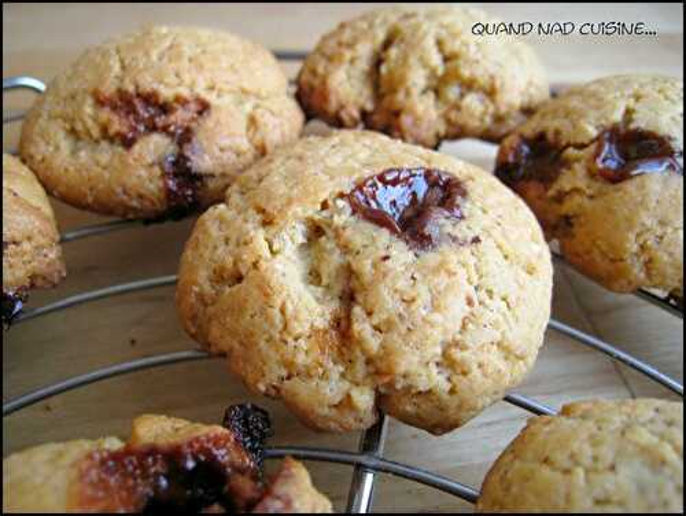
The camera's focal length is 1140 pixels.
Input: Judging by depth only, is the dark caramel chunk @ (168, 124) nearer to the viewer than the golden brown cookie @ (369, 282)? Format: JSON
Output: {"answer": false}
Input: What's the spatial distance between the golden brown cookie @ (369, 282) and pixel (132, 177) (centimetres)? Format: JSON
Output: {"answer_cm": 6.0}
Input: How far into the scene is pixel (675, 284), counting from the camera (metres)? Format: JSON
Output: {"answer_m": 0.221}
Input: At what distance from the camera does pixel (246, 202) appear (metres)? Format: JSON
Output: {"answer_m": 0.212}
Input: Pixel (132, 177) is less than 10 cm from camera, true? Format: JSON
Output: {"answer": false}
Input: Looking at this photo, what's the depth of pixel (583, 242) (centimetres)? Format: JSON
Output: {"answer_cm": 22.8}
